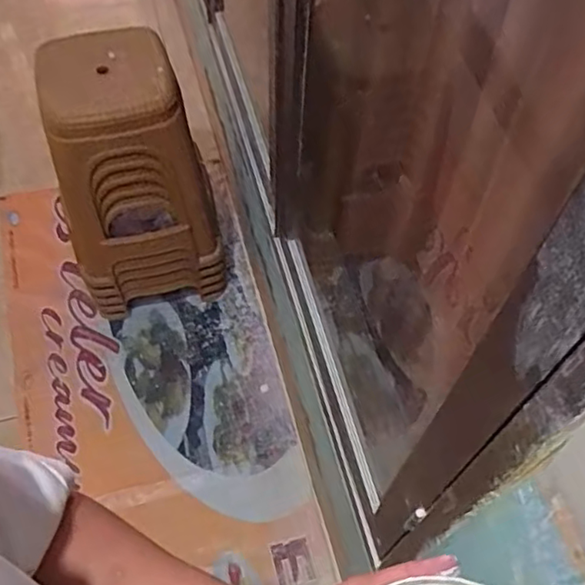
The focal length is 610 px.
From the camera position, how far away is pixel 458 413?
1.949 ft

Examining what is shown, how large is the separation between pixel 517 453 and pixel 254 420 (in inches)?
43.62

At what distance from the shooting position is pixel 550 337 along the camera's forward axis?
410 mm

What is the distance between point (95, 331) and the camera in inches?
63.68

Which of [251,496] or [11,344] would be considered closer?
[251,496]

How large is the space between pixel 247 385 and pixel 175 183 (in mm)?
521

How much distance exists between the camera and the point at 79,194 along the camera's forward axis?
1384 mm

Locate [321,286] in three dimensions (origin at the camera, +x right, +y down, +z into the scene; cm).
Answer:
(8.1, -0.6, 174.4)

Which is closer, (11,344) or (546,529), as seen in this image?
(546,529)

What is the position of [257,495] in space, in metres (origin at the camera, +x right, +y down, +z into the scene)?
(-0.084, 0.491, 1.411)

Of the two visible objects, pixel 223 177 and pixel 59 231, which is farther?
pixel 223 177

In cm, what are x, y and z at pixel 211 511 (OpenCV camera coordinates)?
(-19.7, 53.0, 140.3)

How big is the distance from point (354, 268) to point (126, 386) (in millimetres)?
704

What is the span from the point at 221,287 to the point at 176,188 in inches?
14.74

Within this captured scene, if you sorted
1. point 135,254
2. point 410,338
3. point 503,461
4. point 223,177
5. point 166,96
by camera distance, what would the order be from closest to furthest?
1. point 503,461
2. point 166,96
3. point 135,254
4. point 410,338
5. point 223,177

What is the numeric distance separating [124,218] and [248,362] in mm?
556

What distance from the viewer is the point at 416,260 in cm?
176.0

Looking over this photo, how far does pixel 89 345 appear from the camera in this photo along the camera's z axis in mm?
1596

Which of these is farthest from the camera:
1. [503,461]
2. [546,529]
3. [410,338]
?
[410,338]

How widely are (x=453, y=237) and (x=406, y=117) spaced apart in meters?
0.403

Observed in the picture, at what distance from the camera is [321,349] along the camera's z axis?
4.392ft

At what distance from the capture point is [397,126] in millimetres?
1468

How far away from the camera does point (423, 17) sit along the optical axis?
4.146 ft
